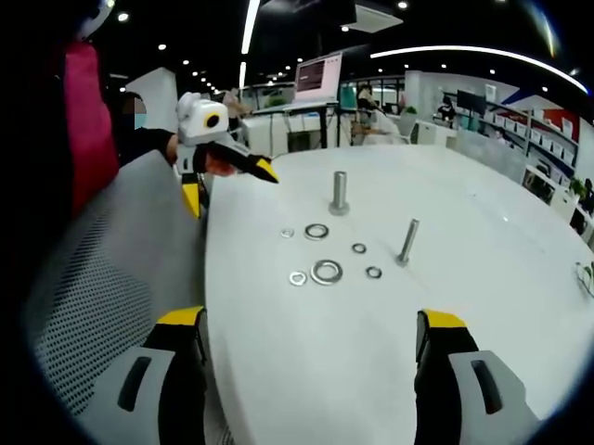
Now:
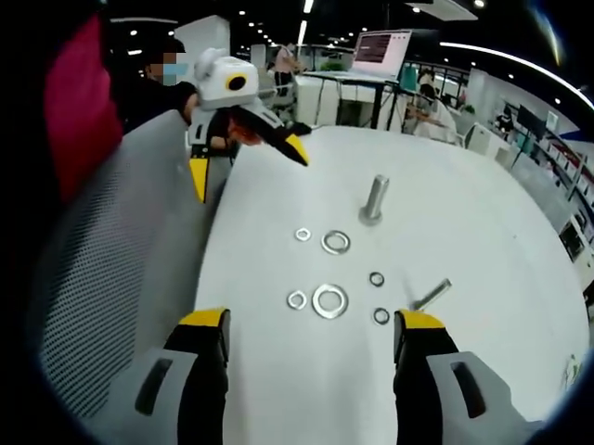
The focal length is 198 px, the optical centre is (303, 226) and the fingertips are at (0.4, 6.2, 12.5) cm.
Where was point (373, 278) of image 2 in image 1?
[356, 248]
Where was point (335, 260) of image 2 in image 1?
[319, 243]
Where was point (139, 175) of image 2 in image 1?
[139, 200]
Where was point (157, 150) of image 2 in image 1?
[148, 182]
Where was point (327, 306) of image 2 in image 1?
[324, 276]
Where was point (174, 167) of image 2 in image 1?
[165, 197]
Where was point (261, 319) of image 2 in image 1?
[270, 300]
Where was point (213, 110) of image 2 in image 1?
[194, 146]
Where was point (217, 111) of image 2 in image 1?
[197, 147]
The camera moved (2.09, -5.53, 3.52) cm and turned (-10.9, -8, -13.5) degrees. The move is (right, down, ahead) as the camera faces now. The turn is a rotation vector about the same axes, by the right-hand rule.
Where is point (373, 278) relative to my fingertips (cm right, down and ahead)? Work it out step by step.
Same point in image 1: (356, 248)
Lens distortion: small
Without the rotation = (356, 248) rotated by (10.9, 8, 13.5) degrees = (384, 226)
Disparity in y = 226 - 278 = -52 px
Pixels from centre = 226 - 226 = 0 px
Depth = (focal length * move down - pixels from centre * move ahead) / disparity = (198 * (-5.53) - 0 * 3.52) / (-52) = (-1094.94 - 0) / (-52) = -1094.94 / (-52) = 21.1 cm
Right of the camera: about 7.9 cm
Down from the camera: about 5.9 cm
Offset = (right, down, depth) - fingertips = (7.9, 5.9, 21.1) - (0.4, 6.2, 12.5) = (7.5, -0.3, 8.6) cm
Would the fingertips close on that exact spot? no
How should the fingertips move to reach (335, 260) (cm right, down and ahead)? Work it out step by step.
Same point in image 1: (319, 243)
Lens distortion: small
Without the rotation = (319, 243) rotated by (10.9, 8, 13.5) degrees = (347, 212)
Disparity in y = 212 - 260 = -48 px
Pixels from centre = 212 - 226 = -14 px
Depth = (focal length * move down - pixels from centre * move ahead) / disparity = (198 * (-5.53) - (-14) * 3.52) / (-48) = (-1094.94 - (-49.28)) / (-48) = -1045.66 / (-48) = 21.8 cm
Right of the camera = (x - centre x) * depth / focal length = (335 - 303) * 21.8 / 198 = 3.5 cm
Down from the camera = (y - centre y) * depth / focal length = (260 - 226) * 21.8 / 198 = 3.7 cm
Offset = (right, down, depth) - fingertips = (3.5, 3.7, 21.8) - (0.4, 6.2, 12.5) = (3.1, -2.5, 9.3) cm
Would the fingertips close on that exact spot? no
